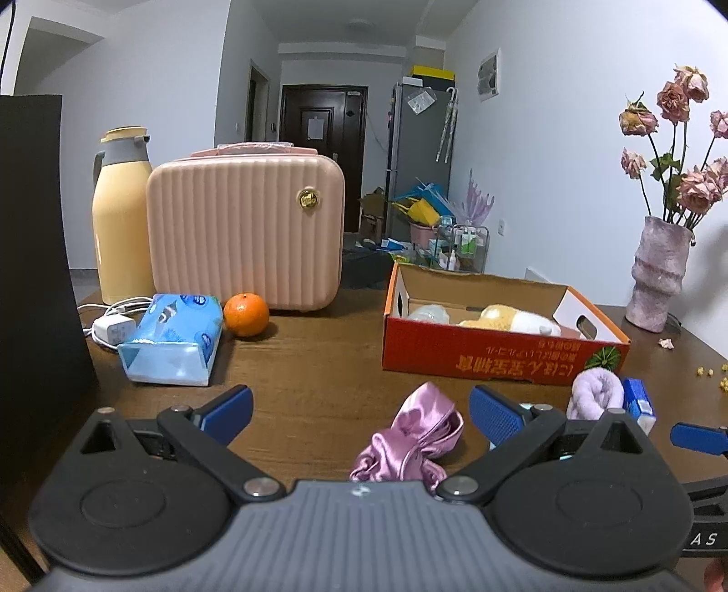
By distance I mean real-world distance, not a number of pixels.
distance pixel (x=394, y=364) and pixel (x=532, y=445)
Reply in plain English. Answer: That's roughly 31.8 cm.
Distance of pixel (x=532, y=445) from camera < 2.9 cm? Return a boolean. Answer: False
Pixel (x=213, y=359) and pixel (x=90, y=196): distance? Reply in plain English. Answer: roughly 319.4 cm
